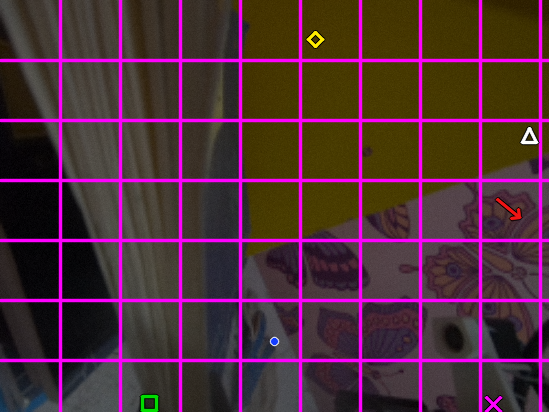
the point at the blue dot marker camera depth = 56.3 cm
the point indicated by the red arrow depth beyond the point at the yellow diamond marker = 30.6 cm
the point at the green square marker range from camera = 5.8 cm
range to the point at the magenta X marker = 29.1 cm
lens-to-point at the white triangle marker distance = 20.4 cm
